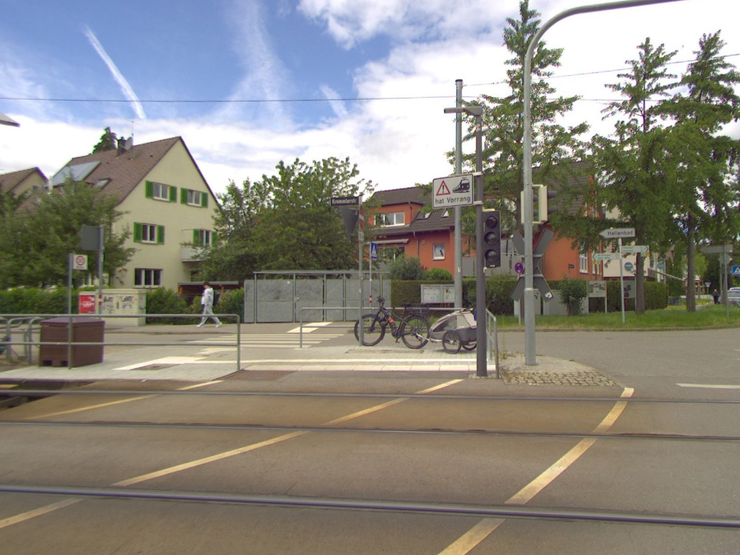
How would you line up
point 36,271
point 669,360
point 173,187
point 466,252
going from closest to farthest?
1. point 669,360
2. point 36,271
3. point 466,252
4. point 173,187

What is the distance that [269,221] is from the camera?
986 inches

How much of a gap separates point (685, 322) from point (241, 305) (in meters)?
17.8

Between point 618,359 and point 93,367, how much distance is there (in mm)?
9795

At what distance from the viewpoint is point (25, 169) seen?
4706 cm

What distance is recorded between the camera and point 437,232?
36.1m

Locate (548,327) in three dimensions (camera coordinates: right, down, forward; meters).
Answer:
(6.29, 1.68, 16.89)

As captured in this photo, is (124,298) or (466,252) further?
(466,252)

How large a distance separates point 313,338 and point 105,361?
5873 mm

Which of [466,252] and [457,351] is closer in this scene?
[457,351]

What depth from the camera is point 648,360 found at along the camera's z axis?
8962 mm

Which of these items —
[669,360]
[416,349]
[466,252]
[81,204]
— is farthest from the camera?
[466,252]

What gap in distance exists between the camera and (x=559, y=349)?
430 inches

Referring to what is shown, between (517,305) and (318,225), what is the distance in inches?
493

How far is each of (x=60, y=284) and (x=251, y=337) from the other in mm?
15364

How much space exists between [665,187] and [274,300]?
17231 millimetres

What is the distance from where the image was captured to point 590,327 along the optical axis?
16.7 metres

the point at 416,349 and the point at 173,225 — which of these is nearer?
the point at 416,349

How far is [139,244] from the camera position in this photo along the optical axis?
109ft

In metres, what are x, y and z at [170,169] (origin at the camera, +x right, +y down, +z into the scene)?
(-13.87, -7.24, 35.23)

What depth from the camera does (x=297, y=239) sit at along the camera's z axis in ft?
86.6

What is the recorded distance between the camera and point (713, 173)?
2098cm

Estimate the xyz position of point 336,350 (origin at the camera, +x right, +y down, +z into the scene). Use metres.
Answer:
(-0.70, 1.53, 10.80)
